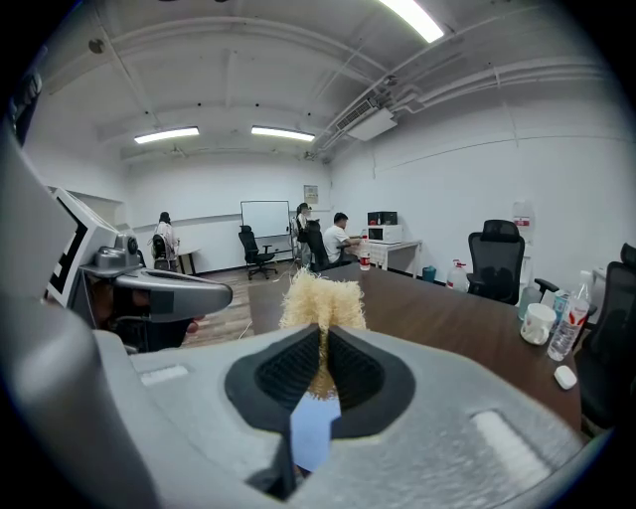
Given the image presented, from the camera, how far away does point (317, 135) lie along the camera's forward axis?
3.397 meters

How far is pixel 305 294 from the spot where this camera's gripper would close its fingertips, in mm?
21

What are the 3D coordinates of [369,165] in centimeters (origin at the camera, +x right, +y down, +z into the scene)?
(125.4, -212.2, 339.9)

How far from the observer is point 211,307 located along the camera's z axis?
0.118m

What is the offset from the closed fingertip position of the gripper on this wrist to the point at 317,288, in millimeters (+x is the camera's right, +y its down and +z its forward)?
(5, -22, 11)

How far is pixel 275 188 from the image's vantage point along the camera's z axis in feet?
13.555

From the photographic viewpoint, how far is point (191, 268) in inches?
120.15

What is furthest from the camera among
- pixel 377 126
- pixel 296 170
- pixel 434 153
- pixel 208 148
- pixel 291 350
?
pixel 296 170

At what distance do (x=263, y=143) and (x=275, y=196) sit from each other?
153.1 centimetres

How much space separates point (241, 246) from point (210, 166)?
7.779 ft

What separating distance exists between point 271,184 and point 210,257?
2.637 metres

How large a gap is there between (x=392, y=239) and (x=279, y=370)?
233.8cm

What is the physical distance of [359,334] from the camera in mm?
86

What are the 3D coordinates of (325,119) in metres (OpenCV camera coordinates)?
(0.147, -3.176, 2.998)

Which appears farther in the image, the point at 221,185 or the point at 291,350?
the point at 221,185

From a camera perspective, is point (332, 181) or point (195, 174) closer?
point (195, 174)

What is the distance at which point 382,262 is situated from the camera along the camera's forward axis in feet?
6.783

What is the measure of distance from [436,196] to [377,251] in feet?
4.950

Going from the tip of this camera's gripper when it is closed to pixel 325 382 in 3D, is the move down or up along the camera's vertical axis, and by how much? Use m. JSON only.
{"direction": "down", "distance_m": 0.054}

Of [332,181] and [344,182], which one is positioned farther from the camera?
[332,181]

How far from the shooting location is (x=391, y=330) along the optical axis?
404 millimetres

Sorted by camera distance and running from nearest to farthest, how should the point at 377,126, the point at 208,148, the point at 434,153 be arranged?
1. the point at 434,153
2. the point at 377,126
3. the point at 208,148

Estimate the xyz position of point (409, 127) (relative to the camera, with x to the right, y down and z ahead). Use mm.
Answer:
(1830, -2467, 2262)

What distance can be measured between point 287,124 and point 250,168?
157.1 centimetres

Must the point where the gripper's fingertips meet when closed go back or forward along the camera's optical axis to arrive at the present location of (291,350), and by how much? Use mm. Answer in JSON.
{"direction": "back", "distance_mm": 36}

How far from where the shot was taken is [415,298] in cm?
55.8

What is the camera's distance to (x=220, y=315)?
1785mm
